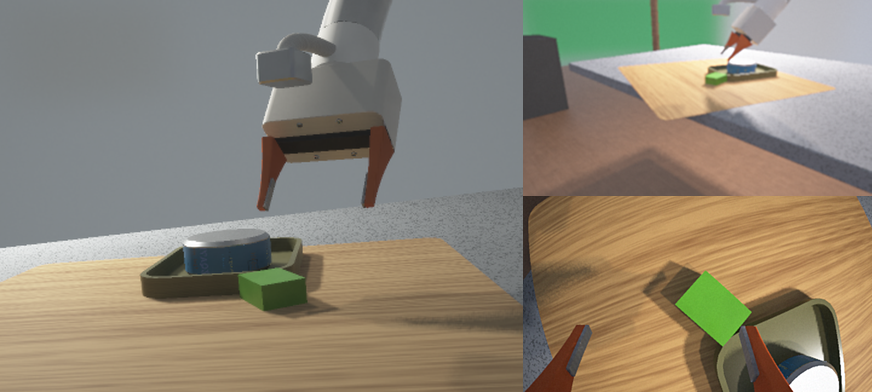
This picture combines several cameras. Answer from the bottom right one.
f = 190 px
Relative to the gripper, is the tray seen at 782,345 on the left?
No
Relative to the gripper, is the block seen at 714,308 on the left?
No
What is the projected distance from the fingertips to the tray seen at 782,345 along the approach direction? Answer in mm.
36 mm
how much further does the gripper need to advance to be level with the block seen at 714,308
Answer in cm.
4.7 cm
